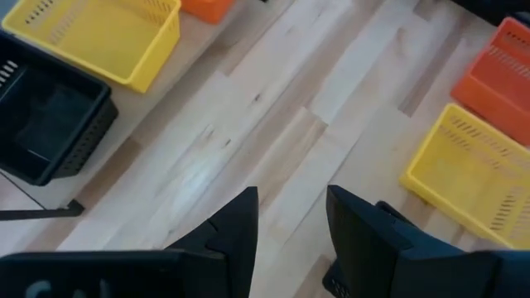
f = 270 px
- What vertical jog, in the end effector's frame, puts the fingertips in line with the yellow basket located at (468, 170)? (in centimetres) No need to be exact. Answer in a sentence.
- The TCP, moving up or down in the tool frame to center on the yellow basket located at (468, 170), needs to go 9 cm down.
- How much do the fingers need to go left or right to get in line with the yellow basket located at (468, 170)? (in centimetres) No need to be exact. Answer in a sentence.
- Measured left/right from the fingertips, the yellow basket located at (468, 170) sits 26 cm right.
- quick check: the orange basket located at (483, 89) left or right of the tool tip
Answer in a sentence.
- To bring the tool in line with the orange basket located at (483, 89), nudge it right.
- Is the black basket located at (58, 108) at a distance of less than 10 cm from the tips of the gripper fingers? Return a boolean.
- false
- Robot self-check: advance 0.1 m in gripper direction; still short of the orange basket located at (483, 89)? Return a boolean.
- true
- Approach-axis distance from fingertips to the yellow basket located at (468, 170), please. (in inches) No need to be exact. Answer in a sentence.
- Measured along the approach axis, the fingertips are short of the yellow basket located at (468, 170) by 9 in.
